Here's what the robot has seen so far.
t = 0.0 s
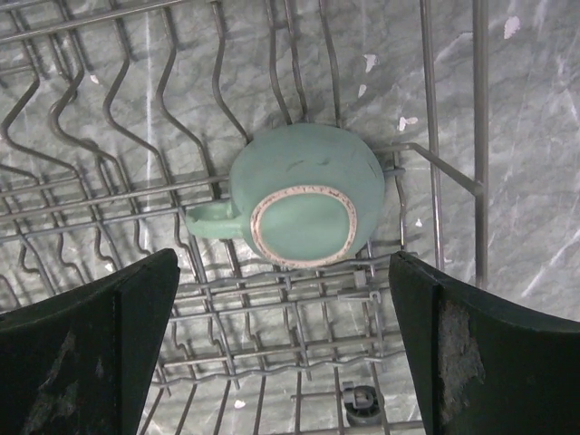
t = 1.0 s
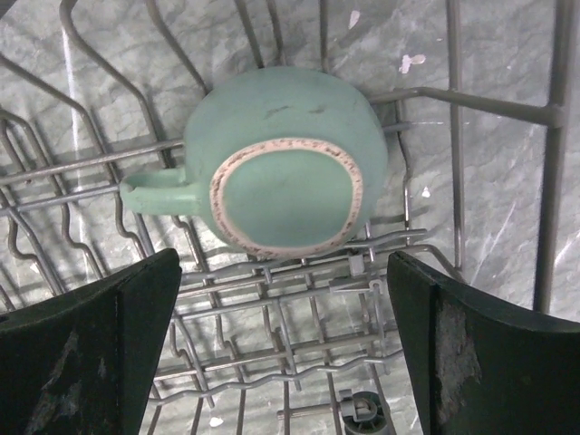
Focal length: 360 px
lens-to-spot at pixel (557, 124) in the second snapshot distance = 85 mm
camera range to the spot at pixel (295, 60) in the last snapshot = 165 mm
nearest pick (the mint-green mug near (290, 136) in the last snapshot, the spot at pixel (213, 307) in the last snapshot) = the mint-green mug near (290, 136) in the last snapshot
